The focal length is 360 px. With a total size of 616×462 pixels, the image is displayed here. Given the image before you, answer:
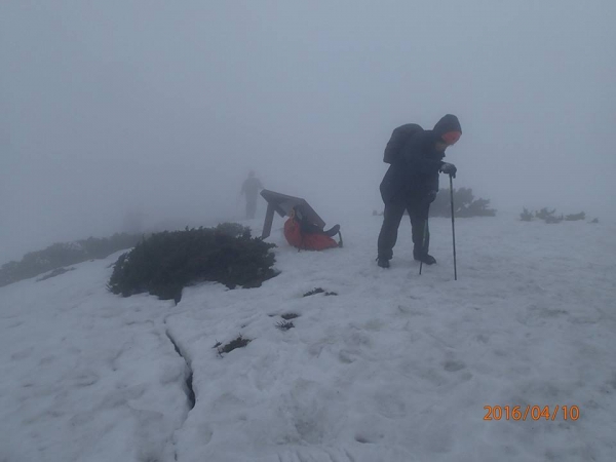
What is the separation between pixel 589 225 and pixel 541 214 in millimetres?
2350

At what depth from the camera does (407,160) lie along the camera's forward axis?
593 cm

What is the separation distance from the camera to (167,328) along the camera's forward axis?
460 cm

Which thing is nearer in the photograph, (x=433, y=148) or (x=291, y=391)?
(x=291, y=391)

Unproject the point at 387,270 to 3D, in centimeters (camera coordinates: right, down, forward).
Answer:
(138, 68, 624)

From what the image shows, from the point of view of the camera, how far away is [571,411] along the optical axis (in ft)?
8.27

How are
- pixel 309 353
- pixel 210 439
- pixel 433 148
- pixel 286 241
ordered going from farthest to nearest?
pixel 286 241
pixel 433 148
pixel 309 353
pixel 210 439

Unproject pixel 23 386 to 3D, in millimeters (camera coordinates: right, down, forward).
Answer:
(-2730, 1491, 3453)

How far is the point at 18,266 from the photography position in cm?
1392

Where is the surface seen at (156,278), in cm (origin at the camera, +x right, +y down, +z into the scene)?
(-259, 82, 616)

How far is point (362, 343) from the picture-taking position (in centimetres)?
367

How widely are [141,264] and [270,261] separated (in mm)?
2289

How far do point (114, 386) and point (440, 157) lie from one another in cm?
559

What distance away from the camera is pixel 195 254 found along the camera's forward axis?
262 inches

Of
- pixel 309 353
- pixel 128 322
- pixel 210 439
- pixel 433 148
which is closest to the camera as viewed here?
pixel 210 439

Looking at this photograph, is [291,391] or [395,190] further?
[395,190]

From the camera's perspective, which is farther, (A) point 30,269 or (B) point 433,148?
(A) point 30,269

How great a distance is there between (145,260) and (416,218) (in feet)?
16.1

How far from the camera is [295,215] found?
8.57 m

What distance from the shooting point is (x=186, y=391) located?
10.5ft

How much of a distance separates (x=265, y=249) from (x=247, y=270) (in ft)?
2.73

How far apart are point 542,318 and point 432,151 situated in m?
3.04

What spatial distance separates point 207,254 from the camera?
655 centimetres
